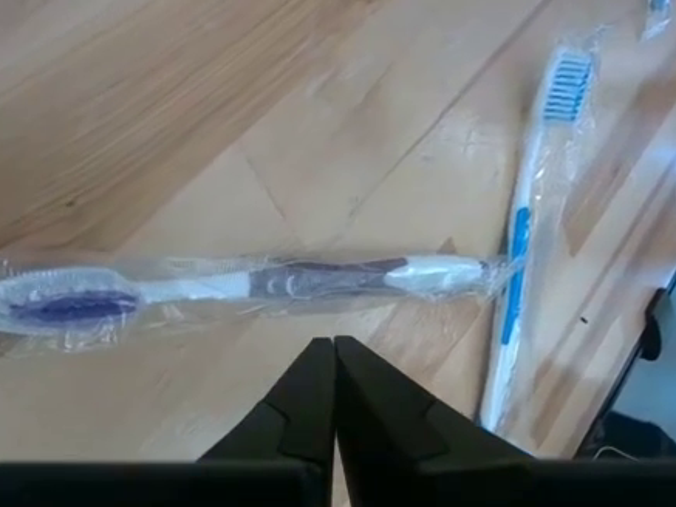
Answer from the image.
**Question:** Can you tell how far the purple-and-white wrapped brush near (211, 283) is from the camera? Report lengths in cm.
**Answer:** 12.5 cm

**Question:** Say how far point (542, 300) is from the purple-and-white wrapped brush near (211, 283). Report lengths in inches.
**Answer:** 7.7 in

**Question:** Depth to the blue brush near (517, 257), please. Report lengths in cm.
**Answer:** 22.5 cm

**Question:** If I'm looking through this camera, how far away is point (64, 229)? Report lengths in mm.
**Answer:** 103 mm

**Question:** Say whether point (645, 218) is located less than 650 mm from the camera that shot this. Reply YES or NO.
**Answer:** YES

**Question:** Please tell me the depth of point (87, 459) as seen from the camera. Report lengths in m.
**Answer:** 0.116 m

